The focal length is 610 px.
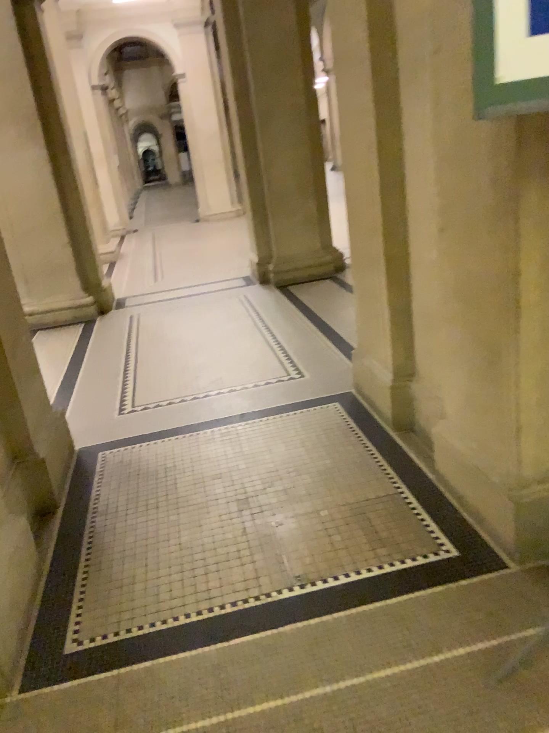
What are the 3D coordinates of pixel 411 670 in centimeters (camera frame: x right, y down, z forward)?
(39, 87, 169)

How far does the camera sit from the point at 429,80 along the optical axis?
2141mm

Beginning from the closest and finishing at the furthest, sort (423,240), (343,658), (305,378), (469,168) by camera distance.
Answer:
(343,658) → (469,168) → (423,240) → (305,378)

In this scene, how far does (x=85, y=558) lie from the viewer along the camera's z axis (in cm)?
239

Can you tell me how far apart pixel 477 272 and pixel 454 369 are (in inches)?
18.0

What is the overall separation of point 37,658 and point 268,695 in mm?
775

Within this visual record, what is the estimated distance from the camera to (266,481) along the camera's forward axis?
9.07ft

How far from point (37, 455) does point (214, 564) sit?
106cm

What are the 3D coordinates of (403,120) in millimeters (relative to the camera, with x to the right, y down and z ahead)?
(540, -989, 2520)

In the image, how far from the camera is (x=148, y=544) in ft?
7.94

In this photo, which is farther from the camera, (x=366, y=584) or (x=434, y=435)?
(x=434, y=435)

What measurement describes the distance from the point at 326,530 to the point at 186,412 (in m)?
1.52

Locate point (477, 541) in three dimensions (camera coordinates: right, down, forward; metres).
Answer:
(0.73, 0.65, 2.16)

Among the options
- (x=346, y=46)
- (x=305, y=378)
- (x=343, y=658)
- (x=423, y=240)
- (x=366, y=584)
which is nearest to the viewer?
(x=343, y=658)

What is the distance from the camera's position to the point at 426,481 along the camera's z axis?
2.56m

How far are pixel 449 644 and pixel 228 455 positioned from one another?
1.53 meters

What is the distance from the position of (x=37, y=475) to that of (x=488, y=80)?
2.39 m

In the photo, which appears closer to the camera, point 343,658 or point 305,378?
point 343,658

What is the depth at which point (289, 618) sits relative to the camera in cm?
194

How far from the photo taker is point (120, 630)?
1987 millimetres

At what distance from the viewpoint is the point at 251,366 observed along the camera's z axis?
4238 millimetres

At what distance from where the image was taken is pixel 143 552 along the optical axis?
93.3 inches

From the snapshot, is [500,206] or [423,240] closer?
[500,206]
